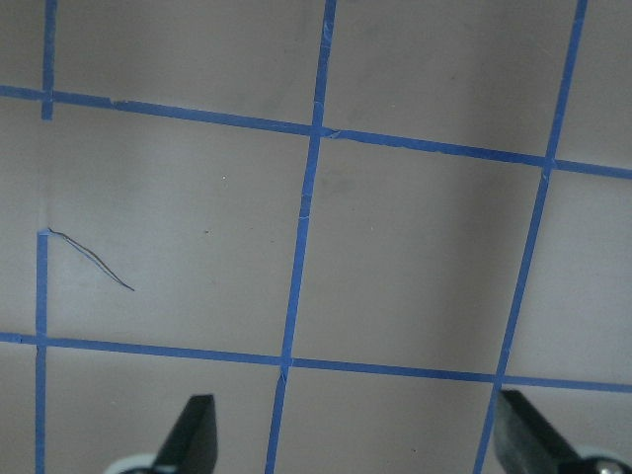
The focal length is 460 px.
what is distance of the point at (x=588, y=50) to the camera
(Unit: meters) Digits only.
0.445
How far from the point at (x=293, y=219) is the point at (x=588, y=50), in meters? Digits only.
0.331
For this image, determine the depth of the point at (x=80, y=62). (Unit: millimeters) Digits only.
411
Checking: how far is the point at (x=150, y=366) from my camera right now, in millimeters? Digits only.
477
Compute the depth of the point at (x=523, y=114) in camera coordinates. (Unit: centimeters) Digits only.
45.3
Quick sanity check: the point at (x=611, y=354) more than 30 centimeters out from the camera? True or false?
true
